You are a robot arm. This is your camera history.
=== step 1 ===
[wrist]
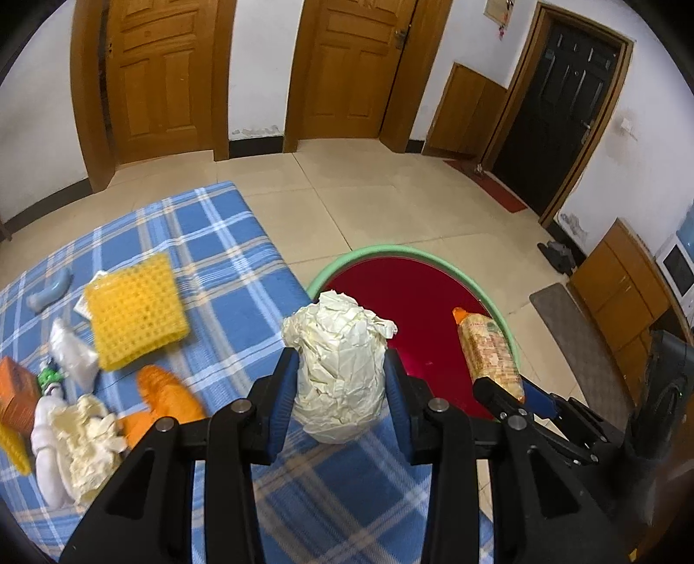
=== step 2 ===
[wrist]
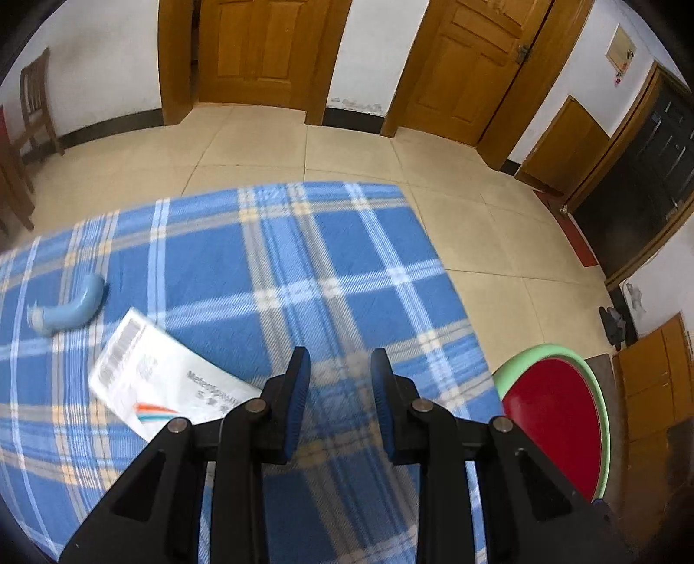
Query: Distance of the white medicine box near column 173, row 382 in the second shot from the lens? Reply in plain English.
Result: Roughly 0.094 m from the viewpoint.
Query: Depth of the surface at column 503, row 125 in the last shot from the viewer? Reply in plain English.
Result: It's roughly 1.403 m from the lens.
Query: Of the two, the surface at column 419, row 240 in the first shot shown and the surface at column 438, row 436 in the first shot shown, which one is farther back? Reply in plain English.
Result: It's the surface at column 419, row 240 in the first shot shown.
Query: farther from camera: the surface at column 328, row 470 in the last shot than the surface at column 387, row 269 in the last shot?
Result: no
